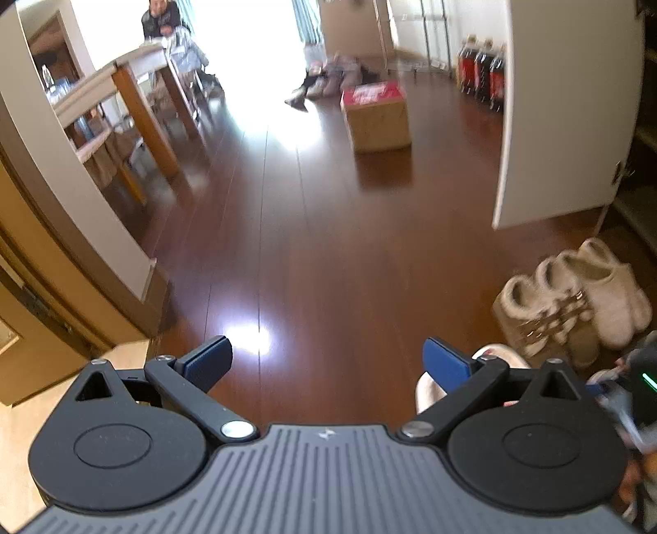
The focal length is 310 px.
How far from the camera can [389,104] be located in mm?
944

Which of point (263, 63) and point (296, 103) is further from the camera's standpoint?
point (263, 63)

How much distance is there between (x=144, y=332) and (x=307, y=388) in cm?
45.7

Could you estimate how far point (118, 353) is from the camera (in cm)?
68.6

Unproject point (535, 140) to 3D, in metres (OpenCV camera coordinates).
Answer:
(0.344, -0.221, 0.405)

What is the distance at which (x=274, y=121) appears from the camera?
1.504 meters

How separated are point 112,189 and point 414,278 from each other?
1687 millimetres

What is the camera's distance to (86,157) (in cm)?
82.8

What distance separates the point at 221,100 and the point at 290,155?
1.666m

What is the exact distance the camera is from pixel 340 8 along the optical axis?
85.80 inches

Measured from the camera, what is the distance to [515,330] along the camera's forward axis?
0.471m

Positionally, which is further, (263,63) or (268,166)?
(263,63)

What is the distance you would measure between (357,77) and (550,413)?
2.021 metres

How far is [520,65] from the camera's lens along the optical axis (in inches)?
12.26

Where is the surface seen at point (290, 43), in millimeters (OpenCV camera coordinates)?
(-531, -2904, 3142)

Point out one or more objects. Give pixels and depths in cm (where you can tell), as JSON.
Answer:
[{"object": "white cabinet door", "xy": [566, 107], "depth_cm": 35.3}, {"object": "seated person", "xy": [160, 18]}, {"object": "cardboard box", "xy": [376, 117], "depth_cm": 97.9}, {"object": "wooden table", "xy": [136, 95], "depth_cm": 106.1}, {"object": "brown shoes", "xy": [546, 311], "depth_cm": 44.9}]

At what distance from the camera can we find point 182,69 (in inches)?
79.82

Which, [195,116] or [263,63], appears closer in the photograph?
[195,116]
